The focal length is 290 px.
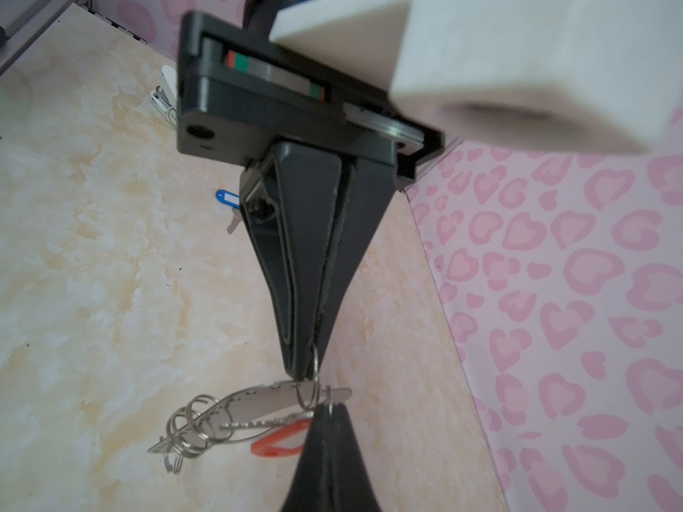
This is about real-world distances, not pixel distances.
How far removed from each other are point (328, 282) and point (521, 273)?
1.833ft

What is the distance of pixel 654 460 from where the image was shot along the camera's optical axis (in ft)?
1.231

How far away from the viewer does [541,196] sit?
1.831ft

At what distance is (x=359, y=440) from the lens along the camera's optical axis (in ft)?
1.125

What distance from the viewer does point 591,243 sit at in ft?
1.579

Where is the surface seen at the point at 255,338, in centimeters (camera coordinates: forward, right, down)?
(32.1, -9.9, 8.8)

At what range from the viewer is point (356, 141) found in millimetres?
97

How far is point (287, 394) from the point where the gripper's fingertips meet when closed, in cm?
2.7

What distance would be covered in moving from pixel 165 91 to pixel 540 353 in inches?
27.05

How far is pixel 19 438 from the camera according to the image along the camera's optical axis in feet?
0.599

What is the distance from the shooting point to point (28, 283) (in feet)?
0.728

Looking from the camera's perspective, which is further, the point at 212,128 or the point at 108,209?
the point at 108,209

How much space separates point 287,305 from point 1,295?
256mm

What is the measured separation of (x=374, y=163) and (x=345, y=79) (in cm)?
2.8

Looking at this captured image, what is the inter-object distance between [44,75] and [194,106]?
0.415m

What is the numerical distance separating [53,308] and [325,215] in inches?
10.62

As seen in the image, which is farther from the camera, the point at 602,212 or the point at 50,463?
the point at 602,212

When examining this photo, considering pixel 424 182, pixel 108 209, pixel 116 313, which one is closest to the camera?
pixel 116 313

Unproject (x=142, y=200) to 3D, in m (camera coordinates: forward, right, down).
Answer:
(0.316, -0.226, -0.059)

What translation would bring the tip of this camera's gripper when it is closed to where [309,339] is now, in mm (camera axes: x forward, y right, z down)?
(11, -7, -22)

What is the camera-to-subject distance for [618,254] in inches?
17.84

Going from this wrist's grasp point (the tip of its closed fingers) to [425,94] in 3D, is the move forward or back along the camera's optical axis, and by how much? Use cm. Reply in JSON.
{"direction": "back", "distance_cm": 5.1}

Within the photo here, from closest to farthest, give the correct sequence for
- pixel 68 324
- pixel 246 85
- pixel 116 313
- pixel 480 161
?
pixel 246 85 → pixel 68 324 → pixel 116 313 → pixel 480 161

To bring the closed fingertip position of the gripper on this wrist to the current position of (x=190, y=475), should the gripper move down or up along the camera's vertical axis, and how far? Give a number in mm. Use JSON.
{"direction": "down", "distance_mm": 118}

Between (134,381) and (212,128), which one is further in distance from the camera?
(134,381)

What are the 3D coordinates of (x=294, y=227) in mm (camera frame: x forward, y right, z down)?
(92, -15, -8)

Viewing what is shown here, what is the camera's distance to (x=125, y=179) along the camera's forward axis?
1.034 feet
